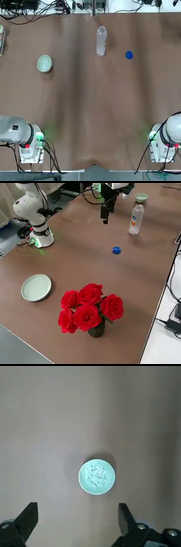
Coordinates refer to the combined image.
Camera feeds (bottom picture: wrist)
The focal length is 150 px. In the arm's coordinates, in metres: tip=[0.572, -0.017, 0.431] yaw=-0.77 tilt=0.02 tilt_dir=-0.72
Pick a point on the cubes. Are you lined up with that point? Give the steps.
Cubes: pixel (97, 475)
Where the gripper would land: (84, 457)
Error right in the image ~ 0.050 m
Error up in the image ~ -0.067 m
Image right, in the arm's axes = (cos(yaw), sin(yaw)) = (cos(-0.77), sin(-0.77)) = (0.718, -0.696)
Image up, in the arm's axes = (-sin(yaw), cos(yaw)) = (0.696, 0.718)
Move = error right * image right + error up * image up = 0.050 * (0.718, -0.696) + (-0.067) * (0.696, 0.718) = (-0.011, -0.083) m
Target = tip + move = (0.572, -0.017) + (-0.011, -0.083) = (0.561, -0.100) m
Distance to move = sqrt((-0.011)**2 + (-0.083)**2) = 0.084 m
Lined up (within 0.02 m)? 0.084 >= 0.02, so no
